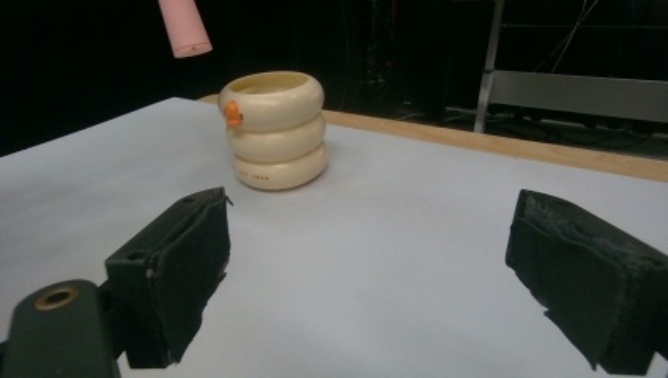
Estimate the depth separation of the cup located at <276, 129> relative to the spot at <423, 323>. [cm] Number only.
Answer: 10.3
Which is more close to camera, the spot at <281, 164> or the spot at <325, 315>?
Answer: spot at <325, 315>
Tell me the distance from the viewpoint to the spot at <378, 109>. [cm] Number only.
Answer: 202.0
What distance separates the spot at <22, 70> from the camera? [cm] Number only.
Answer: 77.6
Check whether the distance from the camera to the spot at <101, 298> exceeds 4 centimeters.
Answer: yes
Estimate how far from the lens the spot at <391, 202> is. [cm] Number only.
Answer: 31.9
